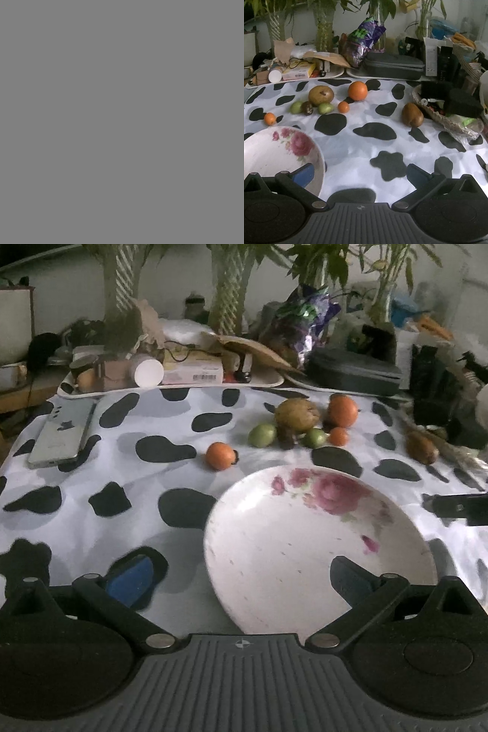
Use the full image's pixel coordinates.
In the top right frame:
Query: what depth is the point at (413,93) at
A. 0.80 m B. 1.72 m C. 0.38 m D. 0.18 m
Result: C
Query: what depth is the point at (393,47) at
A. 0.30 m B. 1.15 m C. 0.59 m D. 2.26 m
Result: C
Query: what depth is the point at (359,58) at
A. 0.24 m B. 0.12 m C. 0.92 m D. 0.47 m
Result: D
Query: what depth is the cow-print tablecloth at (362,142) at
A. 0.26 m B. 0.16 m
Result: A
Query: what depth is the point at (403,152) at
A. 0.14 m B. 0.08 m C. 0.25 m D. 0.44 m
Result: C
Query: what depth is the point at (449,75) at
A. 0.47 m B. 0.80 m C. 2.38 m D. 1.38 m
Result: A
